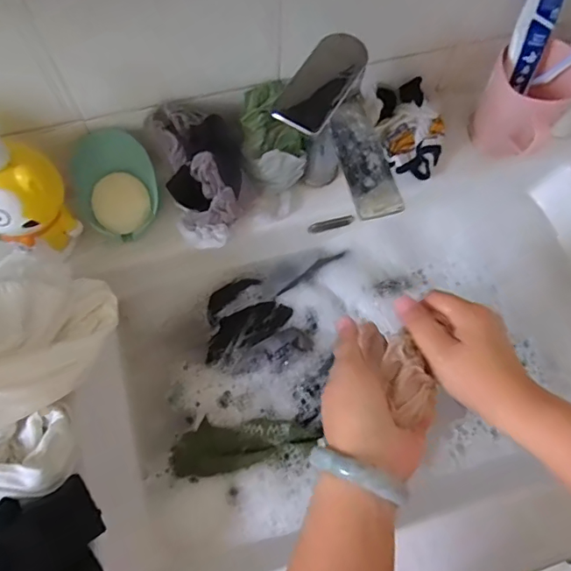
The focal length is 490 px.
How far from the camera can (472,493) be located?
0.519m

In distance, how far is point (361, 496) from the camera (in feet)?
1.015

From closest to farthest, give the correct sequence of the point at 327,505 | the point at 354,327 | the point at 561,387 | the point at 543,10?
the point at 327,505 < the point at 354,327 < the point at 543,10 < the point at 561,387

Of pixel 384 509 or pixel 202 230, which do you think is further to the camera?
pixel 202 230

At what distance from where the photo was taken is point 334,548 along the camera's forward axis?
287mm

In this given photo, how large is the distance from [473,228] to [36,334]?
0.497 meters

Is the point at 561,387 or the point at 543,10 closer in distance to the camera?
the point at 543,10

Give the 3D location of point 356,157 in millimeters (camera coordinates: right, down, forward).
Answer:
(61, -109, 421)

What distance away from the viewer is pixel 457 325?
372 mm

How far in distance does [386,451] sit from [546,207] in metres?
0.447

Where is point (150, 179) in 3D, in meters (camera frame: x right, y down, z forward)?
(-0.142, -0.110, 0.518)

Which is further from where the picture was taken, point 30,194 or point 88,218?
point 88,218

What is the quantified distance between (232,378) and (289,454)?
10.1 centimetres

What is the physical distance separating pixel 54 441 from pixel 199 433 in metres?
0.152

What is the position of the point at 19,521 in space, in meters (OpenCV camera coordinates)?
(-0.205, 0.182, 0.382)

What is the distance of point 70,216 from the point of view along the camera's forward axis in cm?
49.0

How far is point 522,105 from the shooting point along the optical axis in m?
0.515

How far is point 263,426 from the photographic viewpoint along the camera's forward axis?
0.520 m

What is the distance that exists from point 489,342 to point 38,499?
37.1cm

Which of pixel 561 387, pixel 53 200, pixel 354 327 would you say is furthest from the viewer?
pixel 561 387

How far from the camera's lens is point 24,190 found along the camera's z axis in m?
0.416

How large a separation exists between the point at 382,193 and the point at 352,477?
22.7 centimetres

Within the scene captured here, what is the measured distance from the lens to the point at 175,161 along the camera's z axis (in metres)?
0.512
